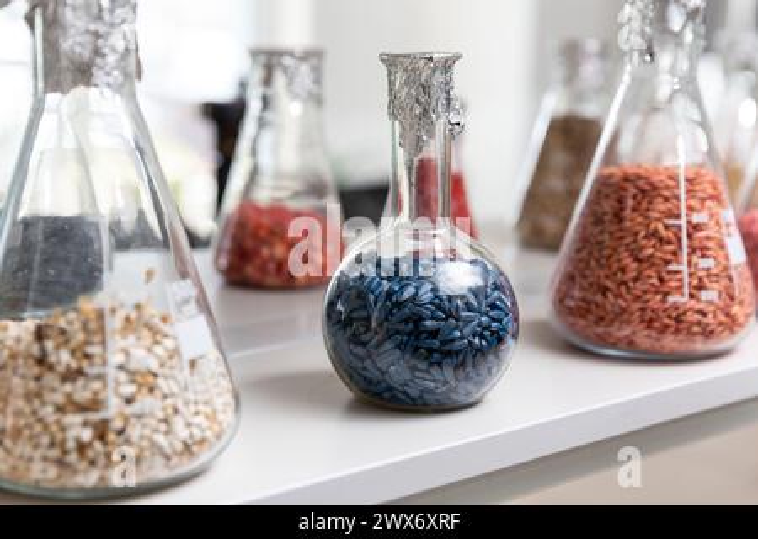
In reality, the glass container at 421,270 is 5.5 cm wide.
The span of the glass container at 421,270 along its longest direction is 11.5 cm.
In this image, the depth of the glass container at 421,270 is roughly 52.3 cm.
